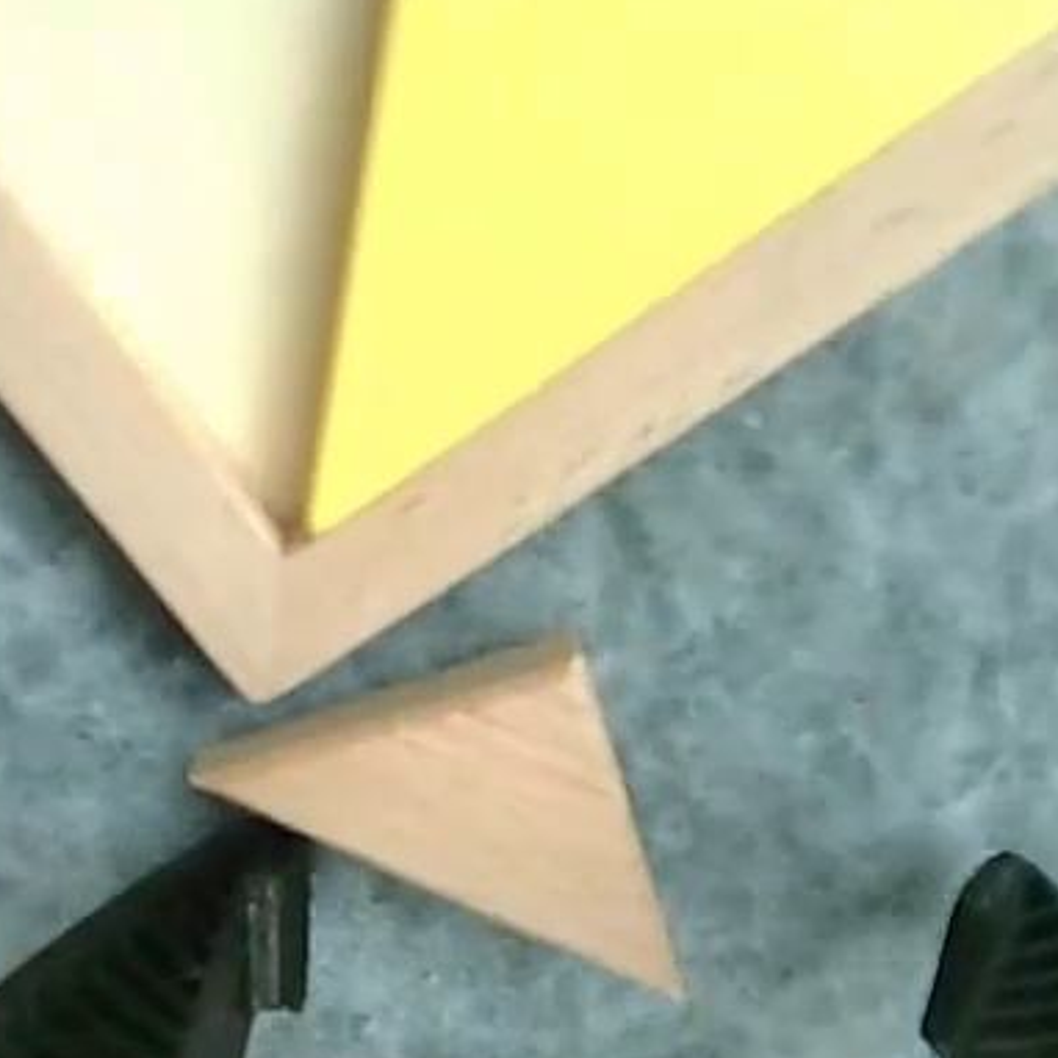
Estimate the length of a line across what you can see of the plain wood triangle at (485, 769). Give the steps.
True size ≈ 2.3 cm
Endpoints: (432, 890), (542, 642)
Size in pixels = √((542 - 432)² + (890 - 642)²) = 271 px
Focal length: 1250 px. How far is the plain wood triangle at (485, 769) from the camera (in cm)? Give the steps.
Distance = focal length · true size / size in pixels = 1250 · 2.3 / 271 = 10.6 cm
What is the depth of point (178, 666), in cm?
10.9
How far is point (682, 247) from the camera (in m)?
0.090
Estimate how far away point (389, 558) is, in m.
0.098
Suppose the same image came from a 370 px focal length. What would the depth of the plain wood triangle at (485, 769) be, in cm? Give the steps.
Distance = focal length · true size / size in pixels = 370 · 2.3 / 271 = 3.1 cm
